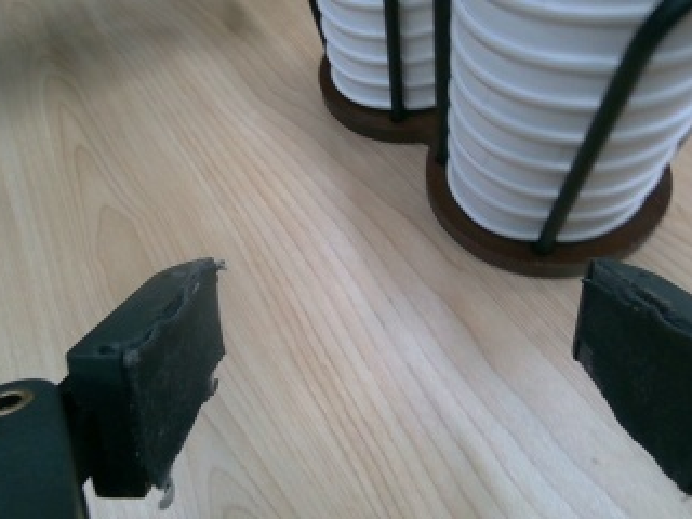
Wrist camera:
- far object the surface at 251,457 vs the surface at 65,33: The surface at 65,33
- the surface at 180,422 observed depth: 7.9 cm
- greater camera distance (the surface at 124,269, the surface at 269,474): The surface at 124,269
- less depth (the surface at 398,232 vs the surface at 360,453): The surface at 360,453
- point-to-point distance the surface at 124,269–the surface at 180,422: 17.9 cm
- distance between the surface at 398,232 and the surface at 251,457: 11.5 cm
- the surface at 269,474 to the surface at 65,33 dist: 36.7 cm
